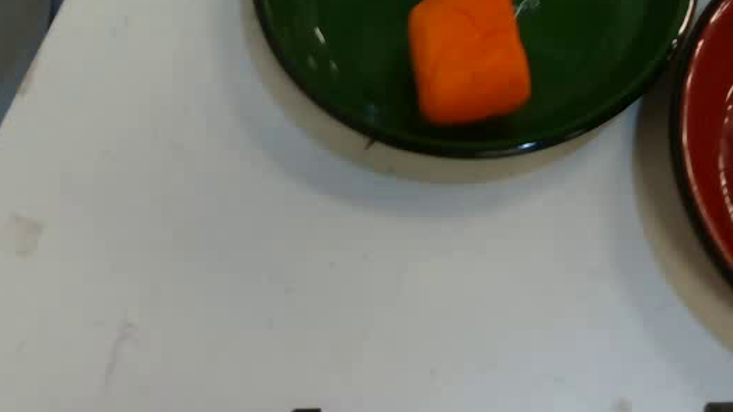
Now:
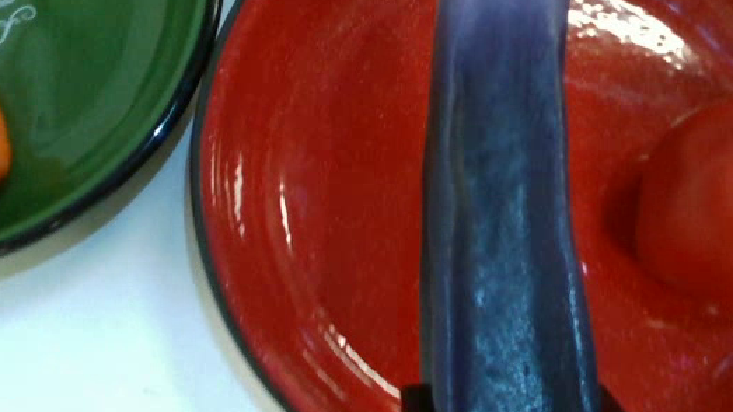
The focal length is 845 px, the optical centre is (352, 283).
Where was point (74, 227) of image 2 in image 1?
[553, 149]
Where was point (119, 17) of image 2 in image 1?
[603, 10]
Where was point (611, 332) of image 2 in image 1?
out of view
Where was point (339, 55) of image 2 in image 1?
out of view
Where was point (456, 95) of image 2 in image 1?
out of view
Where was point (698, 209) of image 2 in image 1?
out of view
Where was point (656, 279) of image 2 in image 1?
out of view
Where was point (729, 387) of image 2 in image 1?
out of view
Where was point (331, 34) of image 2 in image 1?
out of view
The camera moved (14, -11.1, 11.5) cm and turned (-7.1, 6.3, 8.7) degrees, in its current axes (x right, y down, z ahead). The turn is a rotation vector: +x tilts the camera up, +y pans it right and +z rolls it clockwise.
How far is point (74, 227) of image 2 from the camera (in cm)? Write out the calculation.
Same point in image 1: (553, 149)
Lens distortion: small
Corrected for the turn = (553, 149) rotated by (7.1, -6.3, -8.7) degrees = (431, 20)
Shift in x = 431 - 74 = 357 px
Pixels from centre = 431 - 352 = 79 px
Depth = (focal length × move right - pixels from centre × move ahead) / shift = (845 × 14 - 79 × 11.5) / 357 = (11830 - 908.5) / 357 = 10921.5 / 357 = 30.6 cm
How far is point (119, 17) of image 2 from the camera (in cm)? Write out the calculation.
Same point in image 1: (603, 10)
Lens distortion: small
Corrected for the turn = (603, 10) rotated by (7.1, -6.3, -8.7) degrees = (462, -132)
Shift in x = 462 - 119 = 343 px
Pixels from centre = 462 - 352 = 110 px
Depth = (focal length × move right - pixels from centre × move ahead) / shift = (845 × 14 - 110 × 11.5) / 343 = (11830 - 1265) / 343 = 10565 / 343 = 30.8 cm
